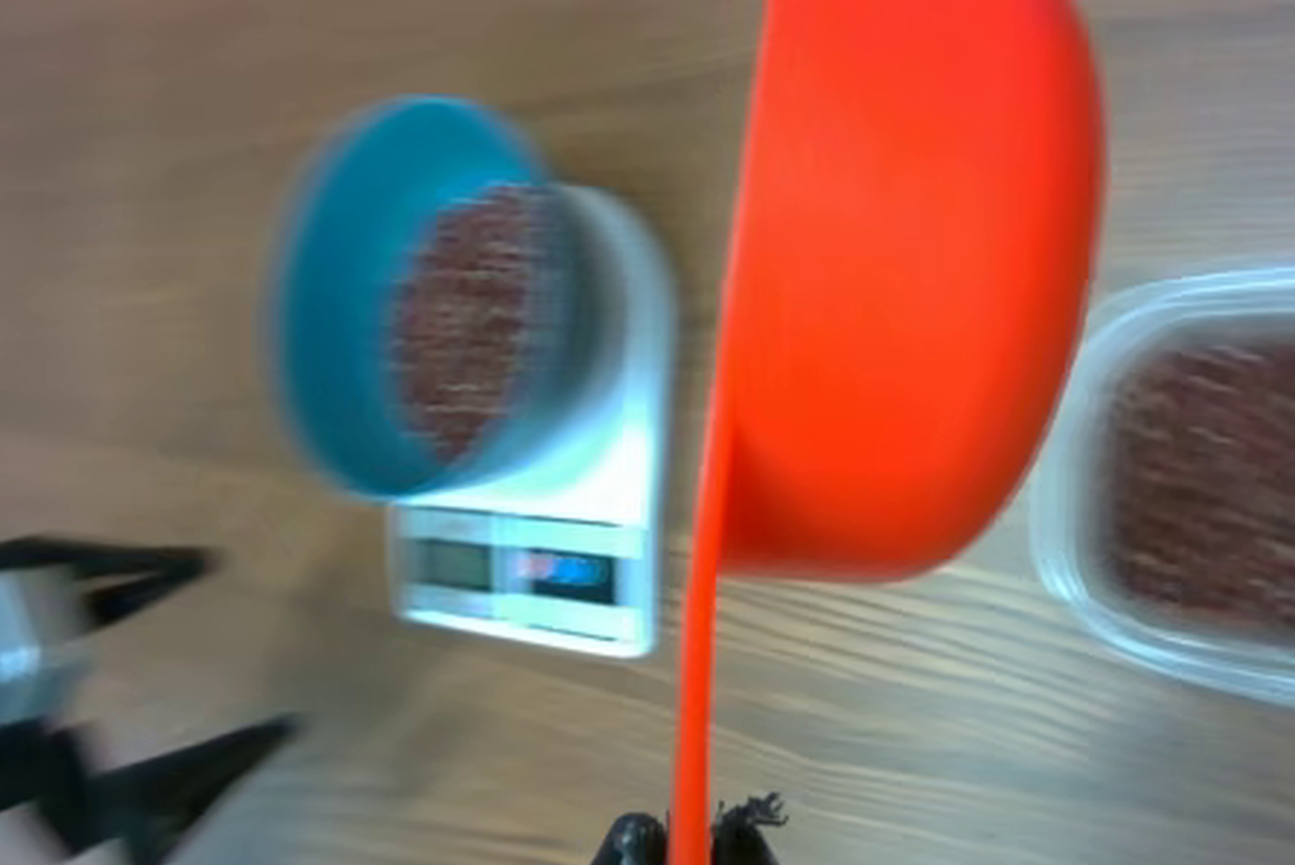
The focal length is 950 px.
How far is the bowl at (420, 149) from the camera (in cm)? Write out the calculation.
Actual size ≈ 16.6 cm
Edge pixels: (426, 97), (426, 490)
Apparent size = 490 - 97 = 393 px
Distance = focal length · actual size / apparent size = 950 · 16.6 / 393 = 40.1 cm
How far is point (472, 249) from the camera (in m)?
0.44
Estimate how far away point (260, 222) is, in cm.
61.3
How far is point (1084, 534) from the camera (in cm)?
35.2
